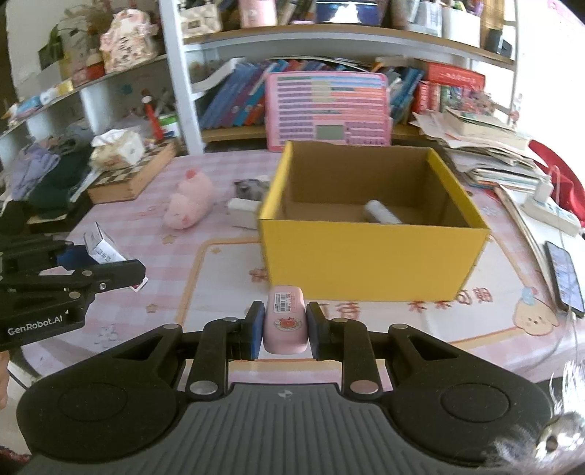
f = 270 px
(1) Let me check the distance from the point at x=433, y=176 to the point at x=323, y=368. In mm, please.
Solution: 324 millimeters
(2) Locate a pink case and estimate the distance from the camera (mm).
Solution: x=285, y=319, 118 millimeters
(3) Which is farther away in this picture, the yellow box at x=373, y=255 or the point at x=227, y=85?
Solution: The point at x=227, y=85
